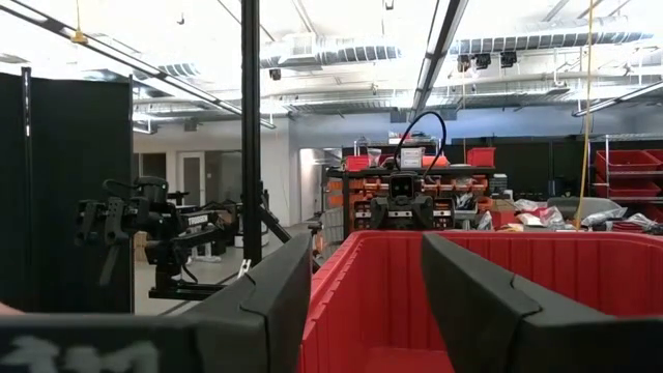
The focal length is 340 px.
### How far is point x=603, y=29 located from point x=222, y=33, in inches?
153.4 in.

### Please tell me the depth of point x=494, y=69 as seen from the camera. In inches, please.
167.7 in.

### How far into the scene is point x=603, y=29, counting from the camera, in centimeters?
326.4 cm.

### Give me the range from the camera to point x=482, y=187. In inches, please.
85.0 in.

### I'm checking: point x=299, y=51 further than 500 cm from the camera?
No.

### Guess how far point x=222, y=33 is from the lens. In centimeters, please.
368.1 cm.

